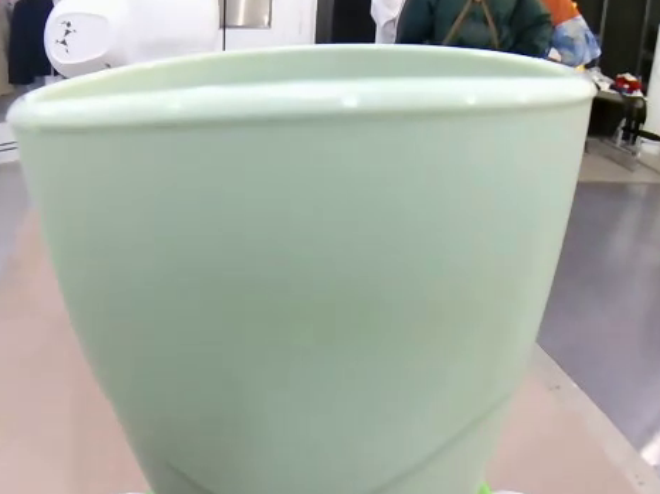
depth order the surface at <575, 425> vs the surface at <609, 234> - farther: the surface at <609, 234>
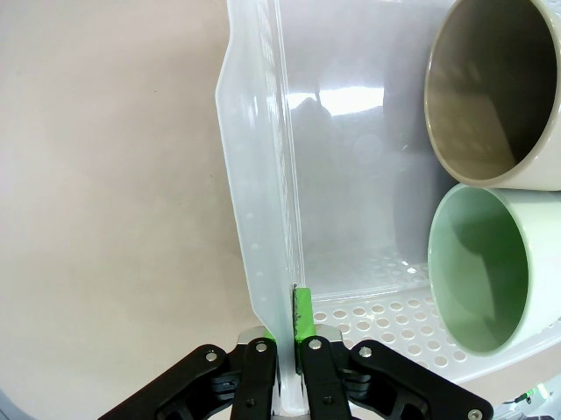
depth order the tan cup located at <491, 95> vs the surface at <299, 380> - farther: the tan cup located at <491, 95>
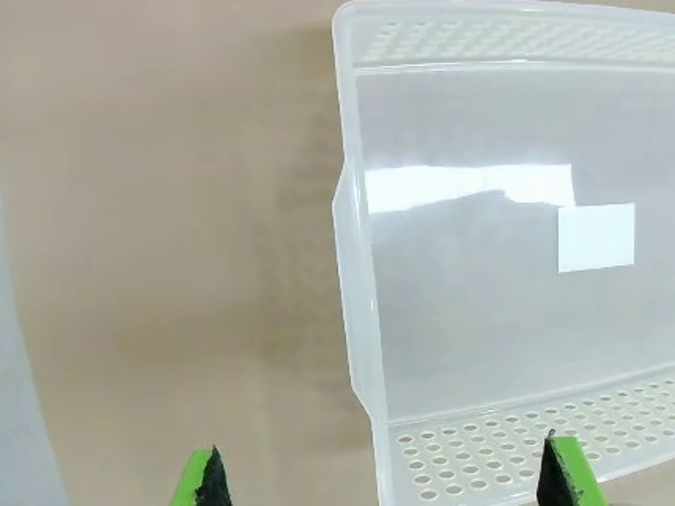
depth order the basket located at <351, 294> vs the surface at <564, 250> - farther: the surface at <564, 250>
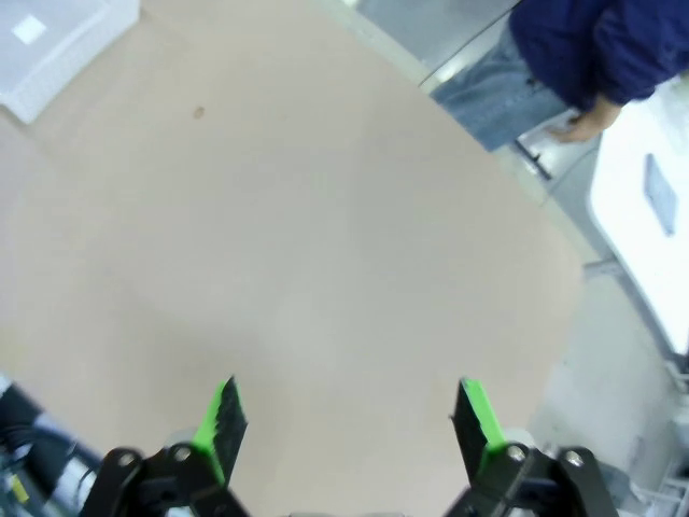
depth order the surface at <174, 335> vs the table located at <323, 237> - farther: the table located at <323, 237>
